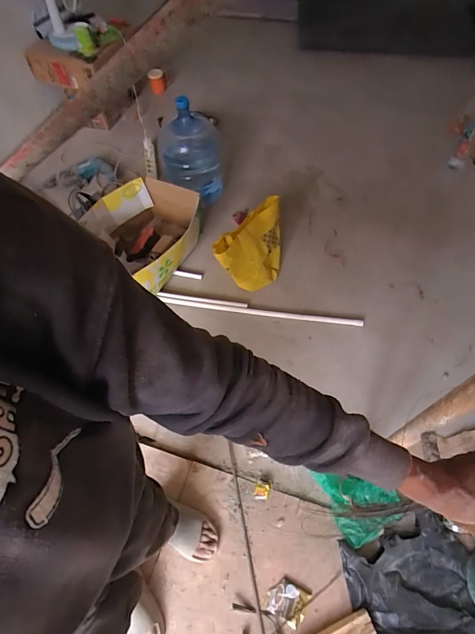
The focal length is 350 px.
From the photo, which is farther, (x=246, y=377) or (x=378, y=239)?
(x=378, y=239)

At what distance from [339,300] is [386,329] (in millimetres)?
221

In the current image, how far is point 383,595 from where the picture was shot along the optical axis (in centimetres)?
97.5

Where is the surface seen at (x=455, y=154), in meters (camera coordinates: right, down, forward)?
(1.125, -0.834, 1.820)

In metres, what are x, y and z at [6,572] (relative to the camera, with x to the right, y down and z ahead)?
(-0.134, 0.149, 0.206)

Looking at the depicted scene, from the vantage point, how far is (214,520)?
109.2 cm

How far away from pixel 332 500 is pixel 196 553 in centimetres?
43.4

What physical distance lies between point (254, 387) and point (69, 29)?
86.05 inches

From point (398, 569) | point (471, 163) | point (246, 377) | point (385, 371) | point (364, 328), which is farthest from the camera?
point (471, 163)

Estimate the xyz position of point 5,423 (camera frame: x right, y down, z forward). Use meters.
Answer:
(-0.117, 0.054, 0.179)

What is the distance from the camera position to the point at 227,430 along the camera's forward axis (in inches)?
13.41

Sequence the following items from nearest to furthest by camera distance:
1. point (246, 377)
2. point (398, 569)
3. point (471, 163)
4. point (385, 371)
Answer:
point (246, 377) < point (398, 569) < point (385, 371) < point (471, 163)

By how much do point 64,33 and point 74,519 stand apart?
2.206 m

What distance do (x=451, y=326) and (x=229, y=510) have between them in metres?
1.027

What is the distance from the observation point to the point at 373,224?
5.691 ft

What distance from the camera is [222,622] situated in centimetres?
96.9

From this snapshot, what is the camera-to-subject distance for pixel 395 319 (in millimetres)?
1408

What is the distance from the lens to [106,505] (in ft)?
0.954

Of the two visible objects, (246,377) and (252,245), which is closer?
(246,377)

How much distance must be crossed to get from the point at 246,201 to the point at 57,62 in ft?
3.581

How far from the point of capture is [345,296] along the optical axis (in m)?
1.506

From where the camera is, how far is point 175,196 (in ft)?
5.013

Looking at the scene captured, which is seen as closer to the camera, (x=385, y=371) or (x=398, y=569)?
(x=398, y=569)
